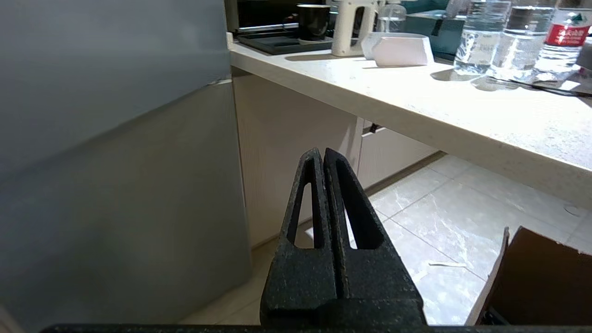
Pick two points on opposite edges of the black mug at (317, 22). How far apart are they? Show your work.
Physical size ≈ 8.1 cm
Endpoints: (299, 22), (328, 22)
Size in pixels = 328 - 299 = 29 px
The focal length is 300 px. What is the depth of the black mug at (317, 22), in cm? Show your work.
Depth = focal length × physical size / size in pixels = 300 × 8.1 / 29 = 83.8 cm
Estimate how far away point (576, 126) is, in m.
0.396
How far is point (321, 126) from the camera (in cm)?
116.8
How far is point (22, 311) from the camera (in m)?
0.696
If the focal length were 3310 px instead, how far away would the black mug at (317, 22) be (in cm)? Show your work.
Depth = focal length × physical size / size in pixels = 3310 × 8.1 / 29 = 924.5 cm
